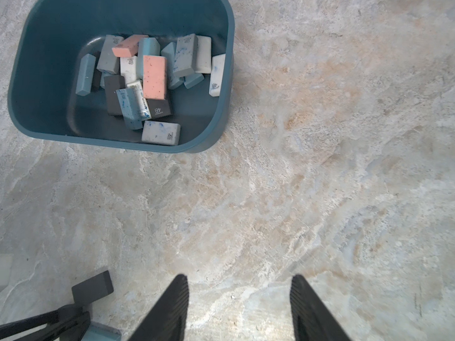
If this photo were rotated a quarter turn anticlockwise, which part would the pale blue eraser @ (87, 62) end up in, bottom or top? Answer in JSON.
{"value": "bottom"}
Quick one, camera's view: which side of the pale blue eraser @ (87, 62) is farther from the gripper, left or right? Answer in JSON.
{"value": "left"}
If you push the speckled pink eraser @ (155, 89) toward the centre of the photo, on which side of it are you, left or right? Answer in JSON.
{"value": "left"}
